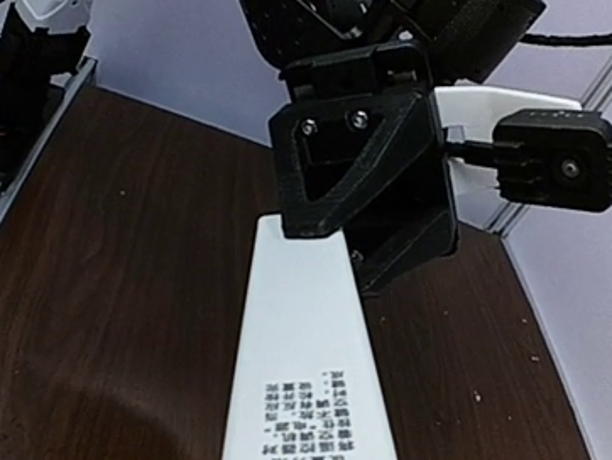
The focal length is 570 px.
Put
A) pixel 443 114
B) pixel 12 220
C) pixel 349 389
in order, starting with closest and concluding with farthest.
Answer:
1. pixel 349 389
2. pixel 443 114
3. pixel 12 220

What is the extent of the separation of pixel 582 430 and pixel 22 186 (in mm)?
718

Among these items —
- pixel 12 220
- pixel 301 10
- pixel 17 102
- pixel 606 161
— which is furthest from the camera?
pixel 17 102

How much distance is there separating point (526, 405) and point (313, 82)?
55.0 cm

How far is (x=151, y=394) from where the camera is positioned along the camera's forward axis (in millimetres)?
432

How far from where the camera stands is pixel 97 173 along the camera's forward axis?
23.52 inches

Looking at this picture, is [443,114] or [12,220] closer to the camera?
[443,114]

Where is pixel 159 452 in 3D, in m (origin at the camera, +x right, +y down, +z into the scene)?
(-0.109, 0.166, 0.397)

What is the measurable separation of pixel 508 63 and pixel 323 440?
83.7 centimetres

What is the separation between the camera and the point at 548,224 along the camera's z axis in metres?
0.876

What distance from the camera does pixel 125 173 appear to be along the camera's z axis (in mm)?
618

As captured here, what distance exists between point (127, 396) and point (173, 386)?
4.2 centimetres

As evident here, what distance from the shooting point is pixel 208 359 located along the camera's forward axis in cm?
48.5

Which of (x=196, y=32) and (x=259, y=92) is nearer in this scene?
(x=196, y=32)

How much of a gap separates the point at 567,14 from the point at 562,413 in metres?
0.567

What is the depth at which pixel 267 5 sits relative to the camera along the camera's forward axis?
319 millimetres

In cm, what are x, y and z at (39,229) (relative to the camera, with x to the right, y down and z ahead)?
(-25.1, -0.1, 50.1)

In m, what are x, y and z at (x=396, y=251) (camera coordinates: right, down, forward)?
(0.035, 0.008, 0.219)

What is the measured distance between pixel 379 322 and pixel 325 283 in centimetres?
49.8

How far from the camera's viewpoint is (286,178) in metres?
0.205

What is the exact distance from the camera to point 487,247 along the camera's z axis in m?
0.892

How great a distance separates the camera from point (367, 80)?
0.762 feet

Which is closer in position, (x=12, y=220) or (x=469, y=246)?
(x=12, y=220)
